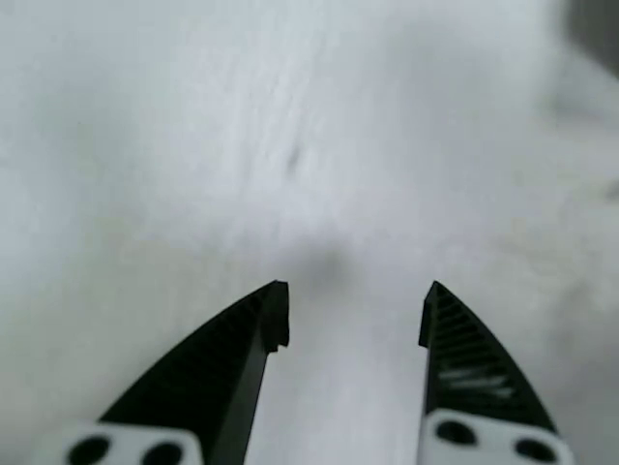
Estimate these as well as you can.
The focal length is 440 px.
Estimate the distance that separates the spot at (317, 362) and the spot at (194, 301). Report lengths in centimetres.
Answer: Roughly 5.1 centimetres.
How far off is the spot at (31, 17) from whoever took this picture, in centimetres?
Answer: Roughly 20.3 centimetres.
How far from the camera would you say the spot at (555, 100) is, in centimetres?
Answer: Roughly 17.5 centimetres.
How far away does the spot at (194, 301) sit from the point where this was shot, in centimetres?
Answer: Roughly 16.5 centimetres.
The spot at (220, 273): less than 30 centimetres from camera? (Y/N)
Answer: Y.
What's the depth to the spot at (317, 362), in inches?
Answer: Roughly 6.1 inches.
